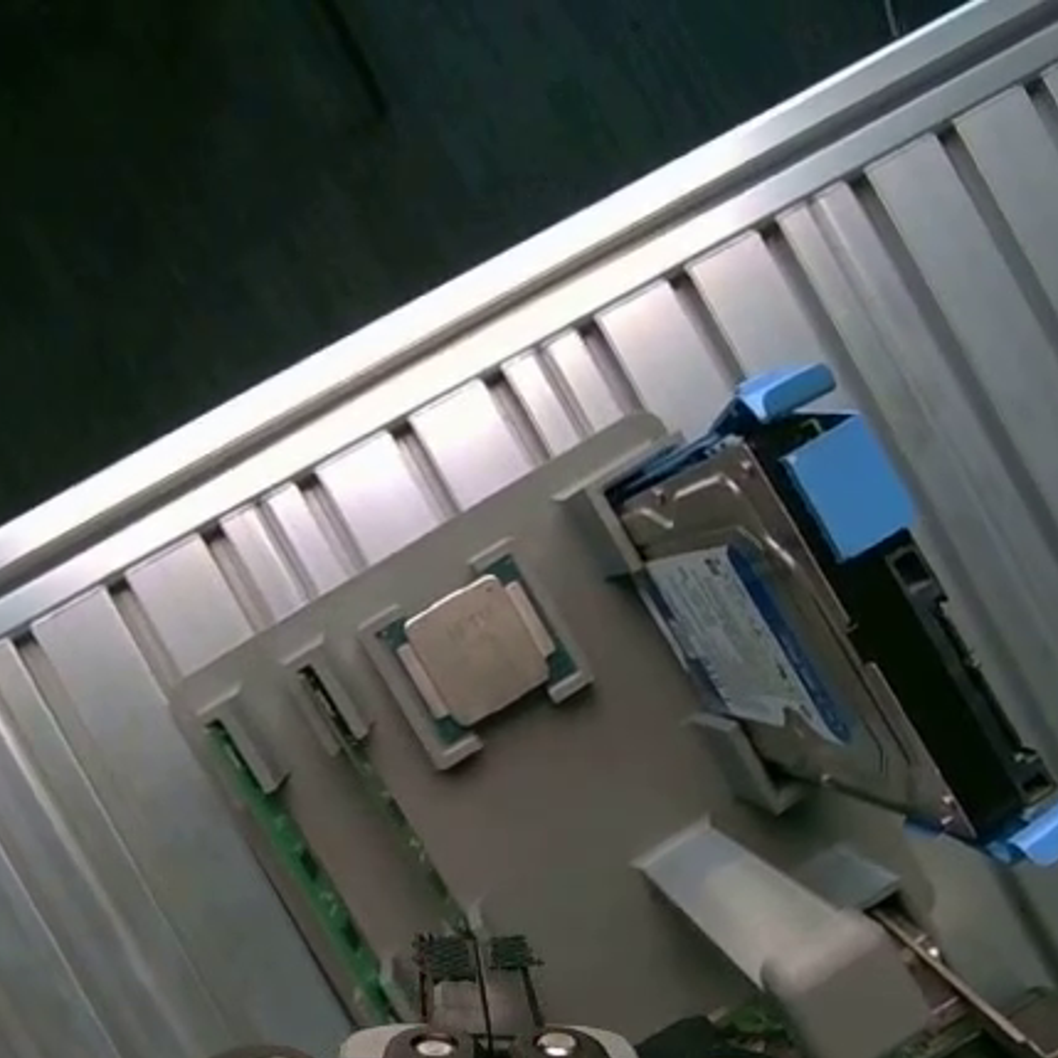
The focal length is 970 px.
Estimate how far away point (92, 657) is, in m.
0.36
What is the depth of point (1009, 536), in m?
0.37
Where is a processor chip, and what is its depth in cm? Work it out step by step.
Position in the image: (474, 654)
Endpoints: (417, 686), (536, 615)
Span in the image = sqrt((536 - 417)^2 + (686 - 615)^2) = 139 px
True span: about 4.9 cm
Distance = focal length * true span / span in the image = 970 * 4.9 / 139 = 34.2 cm
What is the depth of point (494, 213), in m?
1.22
